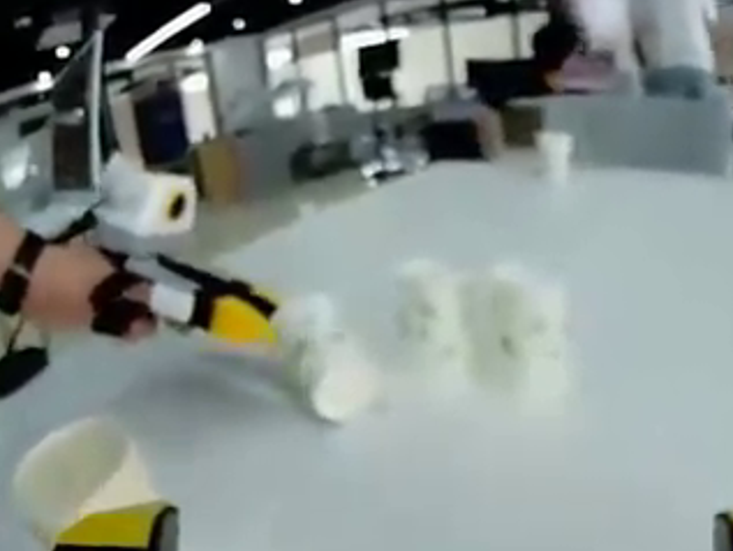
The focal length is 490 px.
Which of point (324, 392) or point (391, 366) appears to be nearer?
point (324, 392)

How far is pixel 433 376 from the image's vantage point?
1.209 feet

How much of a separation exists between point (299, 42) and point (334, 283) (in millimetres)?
6076

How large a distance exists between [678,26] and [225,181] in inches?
190.51

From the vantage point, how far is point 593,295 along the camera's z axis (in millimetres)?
447

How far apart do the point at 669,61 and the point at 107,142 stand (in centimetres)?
222.7

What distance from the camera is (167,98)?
575.2 centimetres

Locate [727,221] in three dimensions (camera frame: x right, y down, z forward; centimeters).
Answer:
(52.2, -8.8, 57.6)

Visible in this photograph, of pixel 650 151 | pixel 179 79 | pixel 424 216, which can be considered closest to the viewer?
pixel 424 216

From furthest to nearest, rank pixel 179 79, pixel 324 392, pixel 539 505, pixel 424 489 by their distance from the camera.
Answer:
pixel 179 79
pixel 324 392
pixel 424 489
pixel 539 505

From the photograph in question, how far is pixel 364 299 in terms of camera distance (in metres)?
0.536

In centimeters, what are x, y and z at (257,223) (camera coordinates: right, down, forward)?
(-102.7, -49.0, 453.8)

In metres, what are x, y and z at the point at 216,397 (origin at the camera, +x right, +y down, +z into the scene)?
(-0.132, 0.102, 0.402)

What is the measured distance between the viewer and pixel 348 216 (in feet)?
2.894

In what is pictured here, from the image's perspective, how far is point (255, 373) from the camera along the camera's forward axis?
0.426m

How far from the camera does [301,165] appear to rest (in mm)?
5813

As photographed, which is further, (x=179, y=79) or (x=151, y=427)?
(x=179, y=79)

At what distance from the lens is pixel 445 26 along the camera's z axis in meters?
5.650

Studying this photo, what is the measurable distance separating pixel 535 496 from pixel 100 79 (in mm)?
685

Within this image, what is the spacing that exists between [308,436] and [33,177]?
6687 millimetres

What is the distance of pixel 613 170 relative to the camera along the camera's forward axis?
0.952 m

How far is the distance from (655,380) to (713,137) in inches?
33.52

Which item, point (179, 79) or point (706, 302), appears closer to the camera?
point (706, 302)
